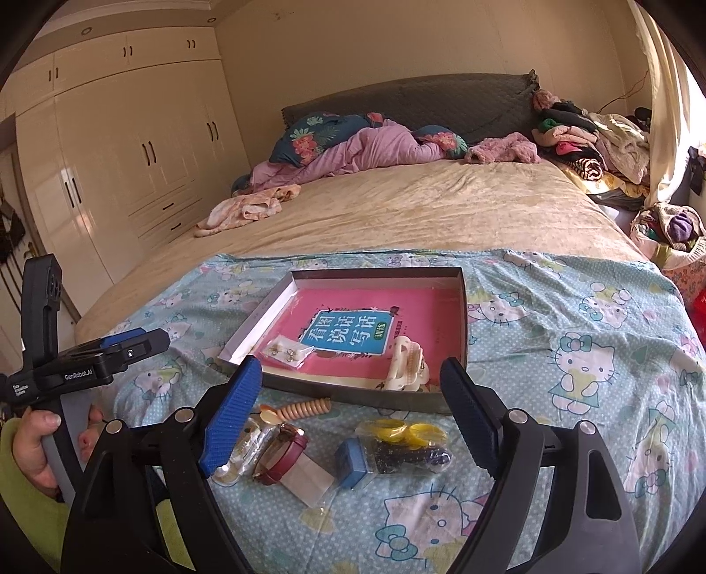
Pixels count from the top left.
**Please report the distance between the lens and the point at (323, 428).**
Approx. 26.0 cm

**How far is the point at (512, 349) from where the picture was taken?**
Approx. 28.1 cm

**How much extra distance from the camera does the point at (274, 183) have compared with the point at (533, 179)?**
Approx. 65.9 cm

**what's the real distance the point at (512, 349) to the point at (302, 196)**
Approx. 117.4 cm

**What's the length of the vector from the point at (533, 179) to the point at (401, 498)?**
Approx. 114.8 cm

